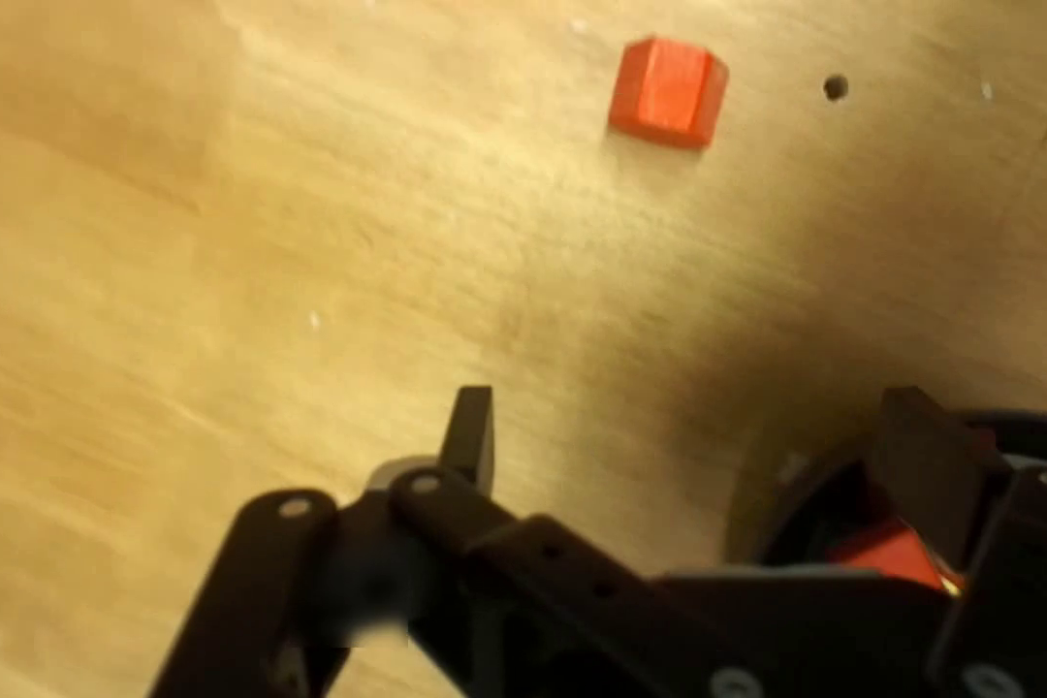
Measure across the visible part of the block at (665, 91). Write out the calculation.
Actual size ≈ 3.9 cm
Opposite edges: (616, 79), (720, 105)
Size in pixels = sqrt((720 - 616)^2 + (105 - 79)^2) = 107 px
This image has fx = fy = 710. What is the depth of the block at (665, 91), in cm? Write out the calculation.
Distance = focal length * actual size / size in pixels = 710 * 3.9 / 107 = 25.9 cm
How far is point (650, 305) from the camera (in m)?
0.290
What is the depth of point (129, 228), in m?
0.302
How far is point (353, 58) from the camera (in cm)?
28.6
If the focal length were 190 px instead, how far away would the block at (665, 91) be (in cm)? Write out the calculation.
Distance = focal length * actual size / size in pixels = 190 * 3.9 / 107 = 6.9 cm
